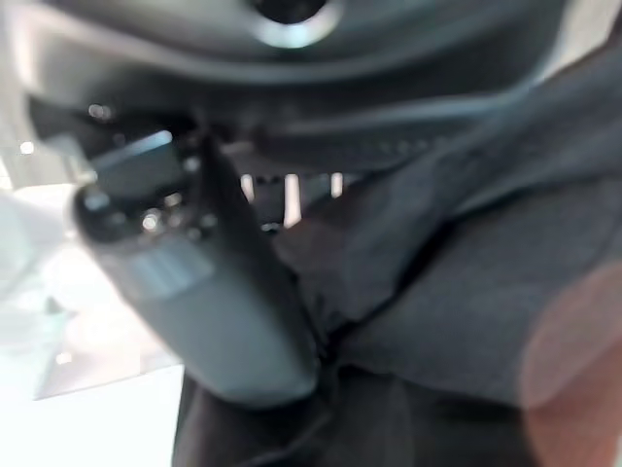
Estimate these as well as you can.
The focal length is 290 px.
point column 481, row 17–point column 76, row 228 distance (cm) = 9.0
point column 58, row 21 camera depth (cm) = 4.7
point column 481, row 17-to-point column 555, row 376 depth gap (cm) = 5.0
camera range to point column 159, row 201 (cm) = 6.2
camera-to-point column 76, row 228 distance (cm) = 6.2
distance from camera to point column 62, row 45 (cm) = 4.9
